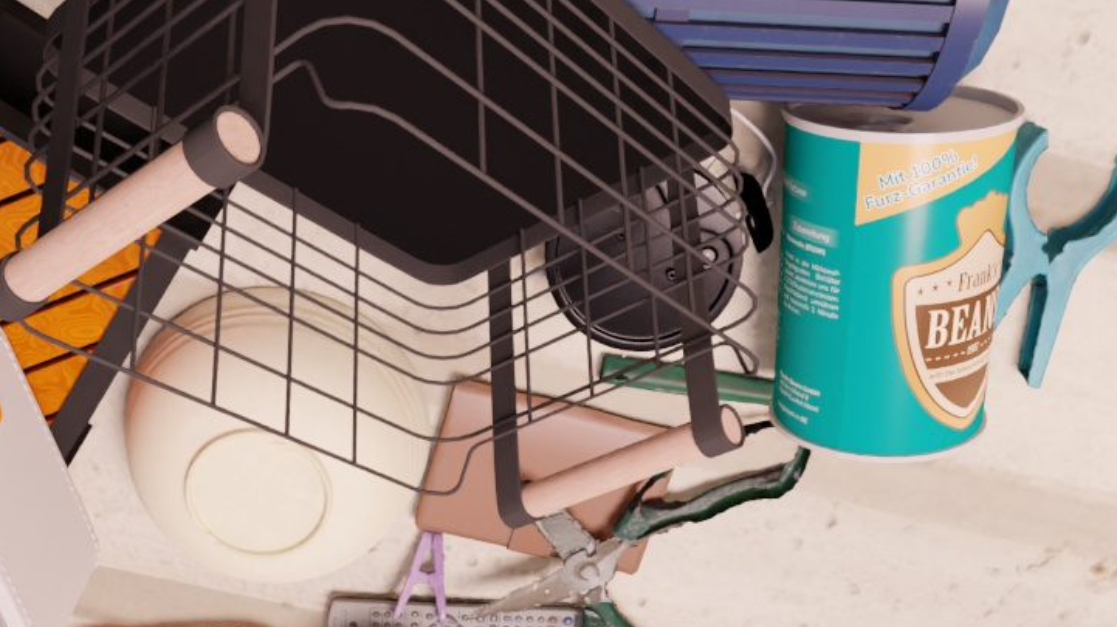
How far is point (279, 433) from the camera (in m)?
0.642
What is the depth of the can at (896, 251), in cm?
63.1
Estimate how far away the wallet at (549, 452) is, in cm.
72.2
